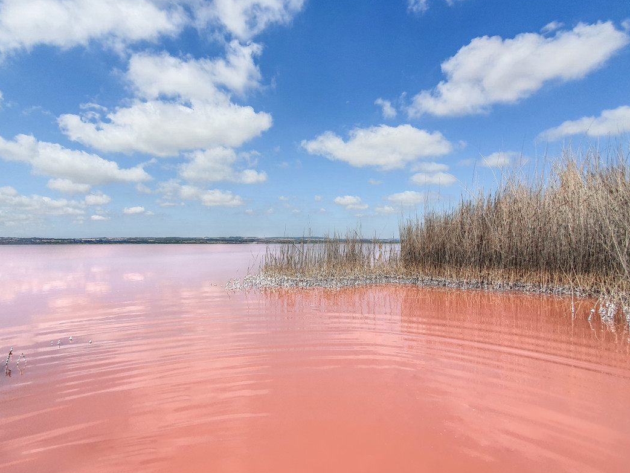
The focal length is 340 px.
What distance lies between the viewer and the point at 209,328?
442 centimetres

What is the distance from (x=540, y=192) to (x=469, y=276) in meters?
2.54

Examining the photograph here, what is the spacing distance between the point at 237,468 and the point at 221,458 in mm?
139

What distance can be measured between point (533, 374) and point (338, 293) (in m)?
4.63

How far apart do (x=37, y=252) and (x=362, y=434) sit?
3537cm

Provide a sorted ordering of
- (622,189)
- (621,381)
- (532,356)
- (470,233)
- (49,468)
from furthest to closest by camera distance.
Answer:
1. (470,233)
2. (622,189)
3. (532,356)
4. (621,381)
5. (49,468)

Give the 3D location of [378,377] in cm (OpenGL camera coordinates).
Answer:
(54, -123, -294)

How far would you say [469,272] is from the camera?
8219 millimetres

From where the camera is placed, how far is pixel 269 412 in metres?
2.32

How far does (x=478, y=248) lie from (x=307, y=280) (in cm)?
426

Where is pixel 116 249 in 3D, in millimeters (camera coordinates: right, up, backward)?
(-22133, -1504, -36001)

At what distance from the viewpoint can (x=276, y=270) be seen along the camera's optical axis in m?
9.73

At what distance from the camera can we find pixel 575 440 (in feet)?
6.85

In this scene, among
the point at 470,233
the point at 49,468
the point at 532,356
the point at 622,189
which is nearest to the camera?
the point at 49,468

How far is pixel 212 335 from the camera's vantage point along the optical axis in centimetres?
412

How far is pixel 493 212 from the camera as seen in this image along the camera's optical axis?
834 cm

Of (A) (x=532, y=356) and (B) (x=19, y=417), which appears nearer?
(B) (x=19, y=417)

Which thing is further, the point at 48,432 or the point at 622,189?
the point at 622,189

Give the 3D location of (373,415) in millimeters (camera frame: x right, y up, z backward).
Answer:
(386, -1216, -2287)

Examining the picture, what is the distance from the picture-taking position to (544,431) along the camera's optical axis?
2.16 metres

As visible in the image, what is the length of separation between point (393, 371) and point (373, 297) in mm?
3798

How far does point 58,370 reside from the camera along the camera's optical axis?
3134 mm

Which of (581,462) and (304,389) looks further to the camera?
(304,389)
